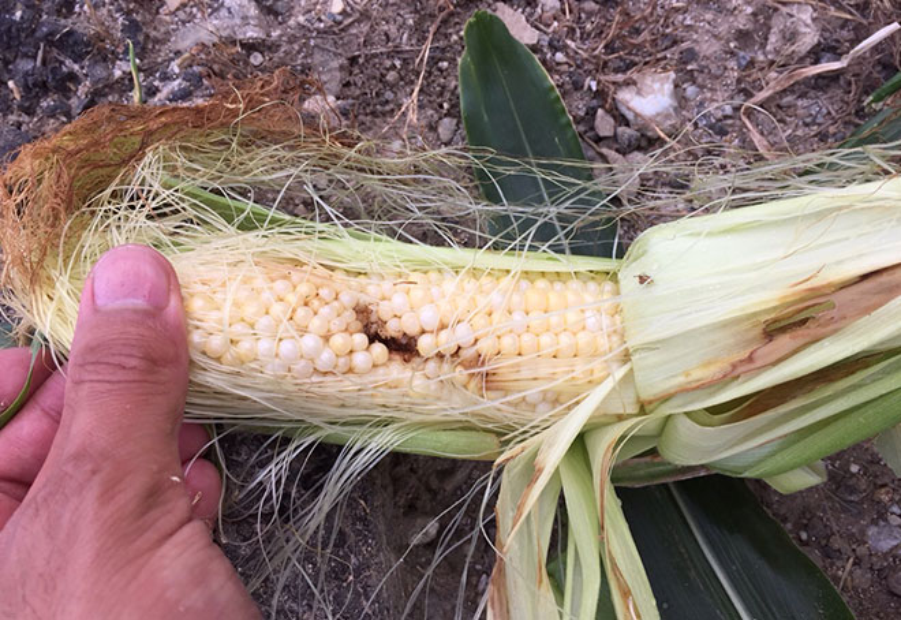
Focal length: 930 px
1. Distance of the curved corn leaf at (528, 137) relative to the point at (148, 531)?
157 mm
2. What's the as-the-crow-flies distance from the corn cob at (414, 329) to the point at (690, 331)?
66 mm
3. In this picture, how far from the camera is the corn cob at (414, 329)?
229 mm
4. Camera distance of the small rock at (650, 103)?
324 mm
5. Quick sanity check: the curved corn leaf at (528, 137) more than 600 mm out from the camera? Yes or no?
No
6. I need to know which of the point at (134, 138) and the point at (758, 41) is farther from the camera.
The point at (758, 41)
